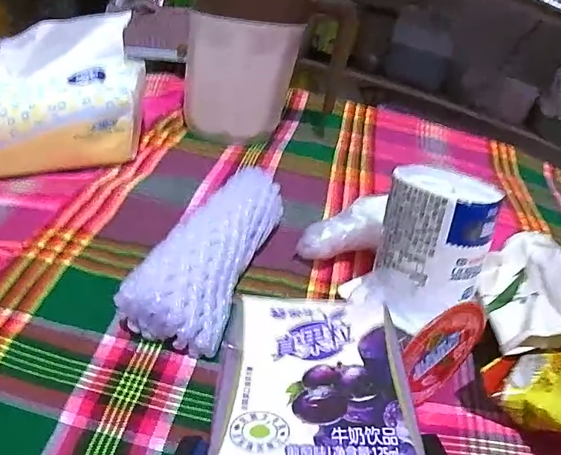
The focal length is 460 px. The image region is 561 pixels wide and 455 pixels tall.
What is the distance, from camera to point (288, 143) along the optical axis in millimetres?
352

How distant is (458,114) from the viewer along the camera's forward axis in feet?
3.692

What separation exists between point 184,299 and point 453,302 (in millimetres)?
111

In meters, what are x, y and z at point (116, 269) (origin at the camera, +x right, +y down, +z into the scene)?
(-0.077, 0.017, 0.205)

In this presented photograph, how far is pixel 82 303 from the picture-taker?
0.184 meters

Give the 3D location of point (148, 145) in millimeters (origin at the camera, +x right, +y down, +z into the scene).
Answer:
(-94, -61, 318)

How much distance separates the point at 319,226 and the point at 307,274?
0.081 feet

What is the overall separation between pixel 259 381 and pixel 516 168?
0.386 m

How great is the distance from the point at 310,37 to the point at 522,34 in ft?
1.960

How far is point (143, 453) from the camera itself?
0.431ft

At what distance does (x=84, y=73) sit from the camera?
0.268 m

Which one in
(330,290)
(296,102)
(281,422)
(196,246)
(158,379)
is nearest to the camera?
(281,422)

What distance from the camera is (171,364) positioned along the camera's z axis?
0.540 ft

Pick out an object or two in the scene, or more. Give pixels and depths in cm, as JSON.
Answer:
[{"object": "yellow wrapper", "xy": [556, 401], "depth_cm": 13.9}, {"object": "pink pitcher", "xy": [244, 52], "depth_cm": 29.8}, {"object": "tissue pack", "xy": [43, 111], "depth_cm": 24.7}, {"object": "purple blueberry milk carton", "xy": [318, 423], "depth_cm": 10.3}, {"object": "red lid", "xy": [440, 352], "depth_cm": 15.2}, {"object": "white cup", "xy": [437, 245], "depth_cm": 17.3}]

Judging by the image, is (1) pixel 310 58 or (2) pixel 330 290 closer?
(2) pixel 330 290

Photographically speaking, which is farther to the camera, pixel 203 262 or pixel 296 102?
pixel 296 102

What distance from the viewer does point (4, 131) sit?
0.243m

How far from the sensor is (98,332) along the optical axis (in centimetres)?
17.2
